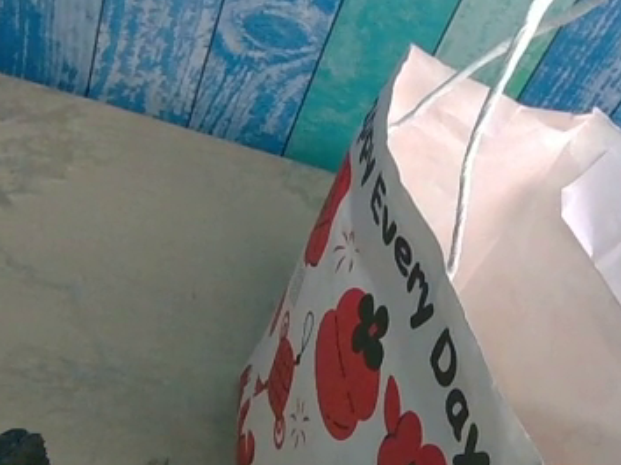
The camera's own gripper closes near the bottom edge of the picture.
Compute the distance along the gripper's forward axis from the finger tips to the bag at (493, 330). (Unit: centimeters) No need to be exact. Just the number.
25
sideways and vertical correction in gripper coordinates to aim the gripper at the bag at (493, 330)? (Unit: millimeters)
77 to the right, 158 down
